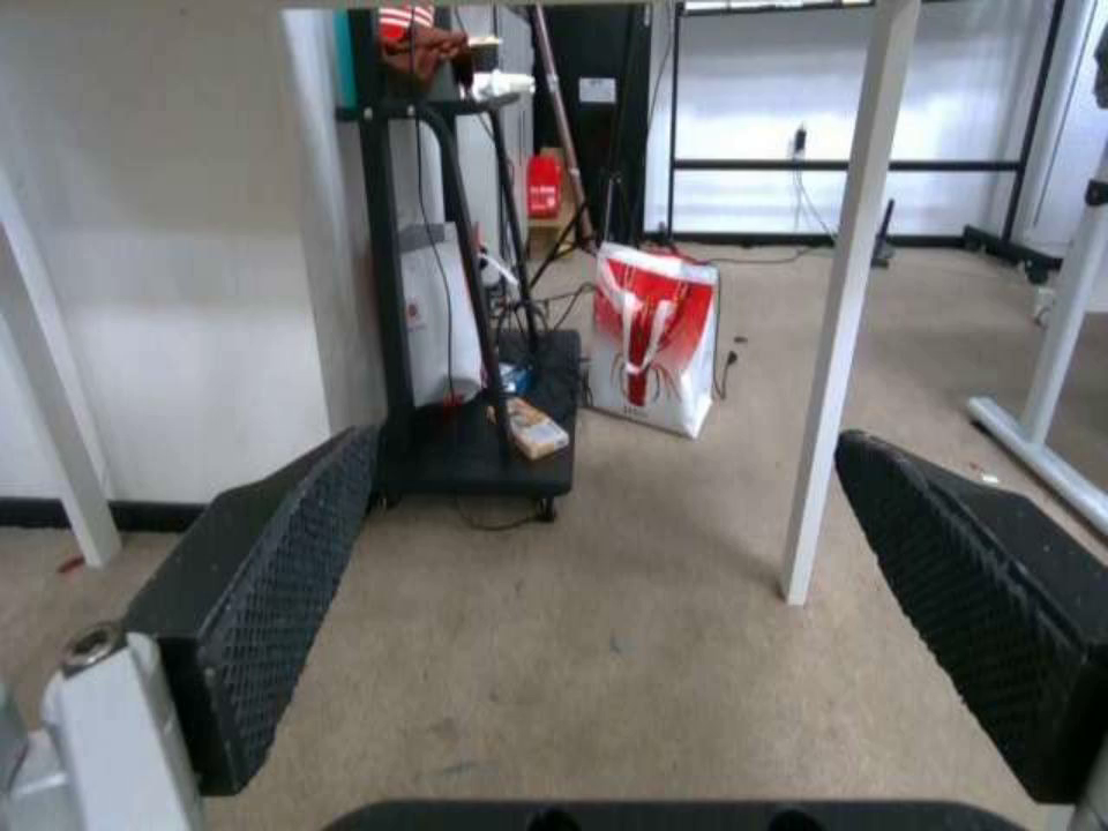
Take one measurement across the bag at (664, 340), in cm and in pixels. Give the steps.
Actual span ~ 28.2 cm
Edge pixels: (593, 336), (713, 344)
Apparent span = sqrt((713 - 593)**2 + (344 - 336)**2) = 120 px
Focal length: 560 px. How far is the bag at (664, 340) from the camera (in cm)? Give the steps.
Depth = focal length * actual span / apparent span = 560 * 28.2 / 120 = 131.6 cm
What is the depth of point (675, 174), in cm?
272.7
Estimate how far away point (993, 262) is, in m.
2.57
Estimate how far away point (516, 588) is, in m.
0.95
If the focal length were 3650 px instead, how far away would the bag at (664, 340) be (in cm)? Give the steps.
Depth = focal length * actual span / apparent span = 3650 * 28.2 / 120 = 857.8 cm
